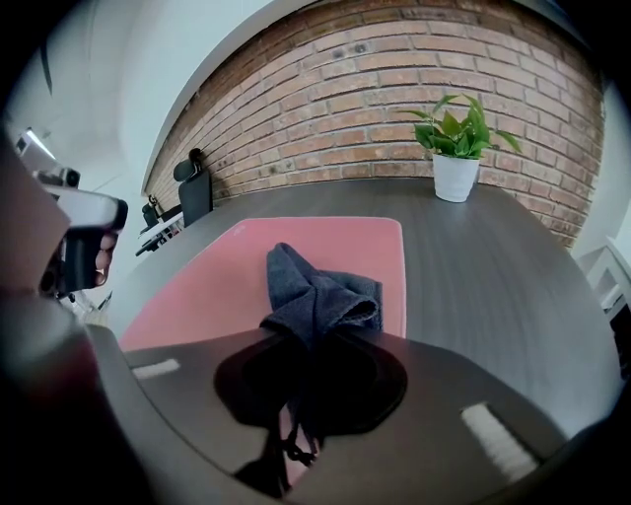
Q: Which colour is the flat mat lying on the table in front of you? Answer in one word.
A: Pink
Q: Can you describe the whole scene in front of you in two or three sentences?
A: I'm looking over a grey table with a pink mat on it, and a crumpled dark blue cloth lies on the mat. A leafy green plant in a white pot stands towards the back of the table, in front of a brick wall. On the left, a hand is holding a device with a dark grip, and there is a dark chair further back.
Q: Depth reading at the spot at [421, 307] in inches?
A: 4.6 inches
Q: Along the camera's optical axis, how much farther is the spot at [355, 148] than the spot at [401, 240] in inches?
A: 9.8 inches
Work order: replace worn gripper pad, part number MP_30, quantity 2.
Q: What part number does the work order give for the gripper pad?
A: MP_30
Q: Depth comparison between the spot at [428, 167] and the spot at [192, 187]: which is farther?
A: the spot at [192, 187]
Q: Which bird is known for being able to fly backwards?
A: The hummingbird
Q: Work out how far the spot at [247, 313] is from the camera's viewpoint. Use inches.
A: 6.1 inches
